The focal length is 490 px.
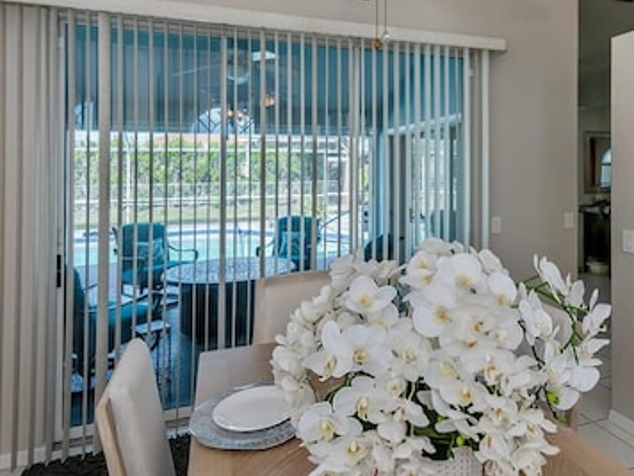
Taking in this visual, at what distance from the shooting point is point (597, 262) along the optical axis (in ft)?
20.9

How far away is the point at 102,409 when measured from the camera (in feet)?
3.95

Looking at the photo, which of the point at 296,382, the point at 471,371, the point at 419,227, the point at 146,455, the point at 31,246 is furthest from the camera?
the point at 419,227

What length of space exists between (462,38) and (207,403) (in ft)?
8.20

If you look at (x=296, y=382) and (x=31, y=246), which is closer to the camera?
(x=296, y=382)

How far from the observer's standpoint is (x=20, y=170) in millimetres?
2546

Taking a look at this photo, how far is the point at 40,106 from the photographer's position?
2522 mm

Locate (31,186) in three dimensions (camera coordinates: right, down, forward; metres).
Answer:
(-1.35, -0.27, 2.56)

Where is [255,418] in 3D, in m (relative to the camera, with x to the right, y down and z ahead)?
(-0.16, 0.50, 1.47)

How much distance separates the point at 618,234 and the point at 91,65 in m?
2.92

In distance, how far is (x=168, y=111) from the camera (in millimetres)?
2631

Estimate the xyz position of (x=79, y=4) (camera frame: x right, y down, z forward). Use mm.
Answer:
(-1118, -1127, 2415)

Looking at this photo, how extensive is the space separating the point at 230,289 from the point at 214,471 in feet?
5.38

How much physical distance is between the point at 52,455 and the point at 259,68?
2222mm

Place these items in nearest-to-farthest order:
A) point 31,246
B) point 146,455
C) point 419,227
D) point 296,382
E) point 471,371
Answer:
point 471,371 → point 296,382 → point 146,455 → point 31,246 → point 419,227

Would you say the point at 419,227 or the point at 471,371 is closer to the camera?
the point at 471,371

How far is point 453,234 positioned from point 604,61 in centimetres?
419

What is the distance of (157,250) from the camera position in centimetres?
274

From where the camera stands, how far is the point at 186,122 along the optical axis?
266cm

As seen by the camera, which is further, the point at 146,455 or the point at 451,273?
the point at 146,455

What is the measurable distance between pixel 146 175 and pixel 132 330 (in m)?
0.81

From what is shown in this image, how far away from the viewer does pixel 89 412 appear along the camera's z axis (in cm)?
279

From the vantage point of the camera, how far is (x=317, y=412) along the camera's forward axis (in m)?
0.83
